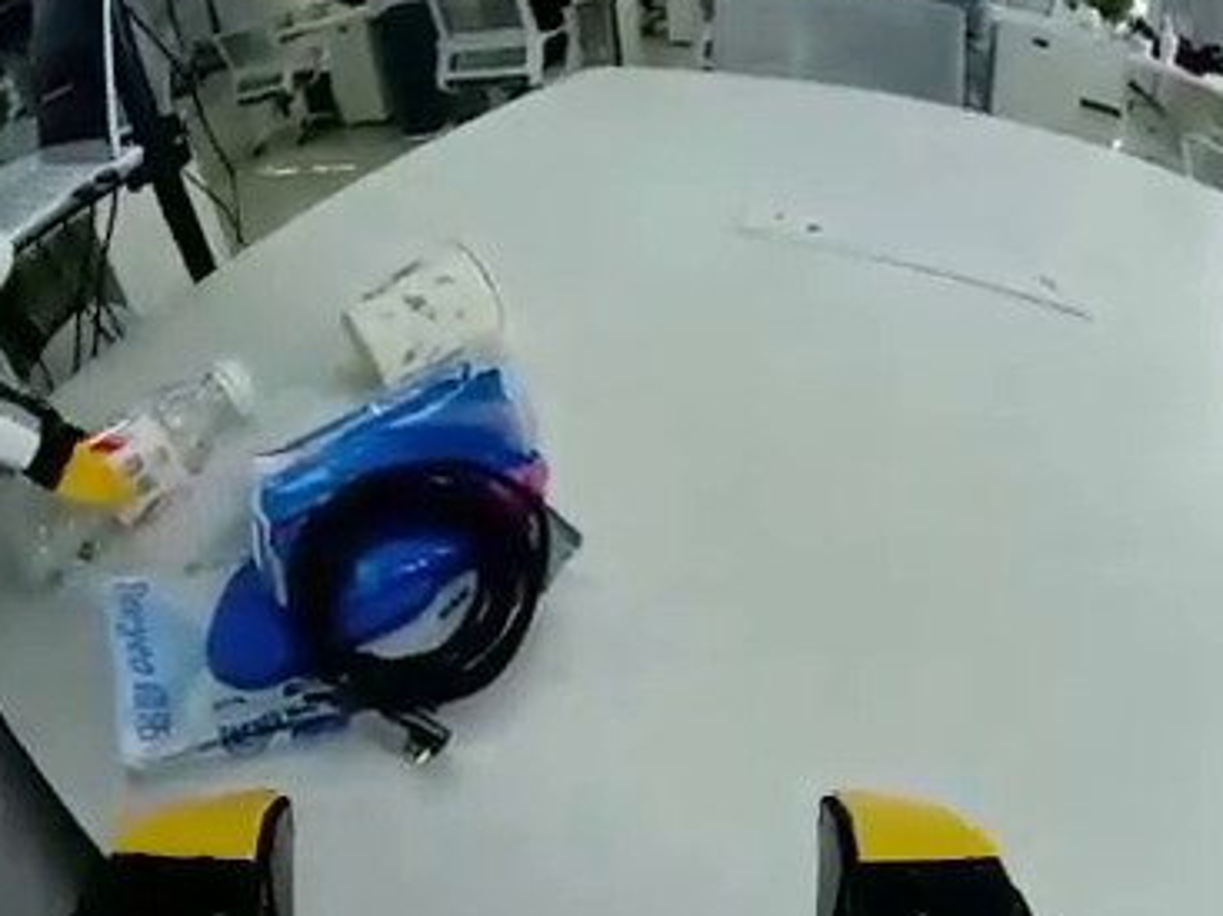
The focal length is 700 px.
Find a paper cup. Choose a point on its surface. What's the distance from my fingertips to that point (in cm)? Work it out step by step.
Where the fingertips would meet: pixel (595, 775), depth ~ 12.8 cm
Paper cup: pixel (431, 311), depth ~ 38.6 cm
Forward = object depth - fingertip depth = 38.6 - 12.8 = 25.8 cm
Right of the fingertips ~ -7.1 cm
Down from the fingertips ~ -15.6 cm
Total distance = sqrt(forward**2 + right**2 + down**2) = sqrt(25.8**2 + (-7.1)**2 + (-15.6)**2) = 31.0 cm
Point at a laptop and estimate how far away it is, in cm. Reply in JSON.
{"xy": [84, 158], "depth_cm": 52.0}
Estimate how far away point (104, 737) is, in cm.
26.2
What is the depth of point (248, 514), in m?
0.353
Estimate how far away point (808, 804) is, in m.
0.210
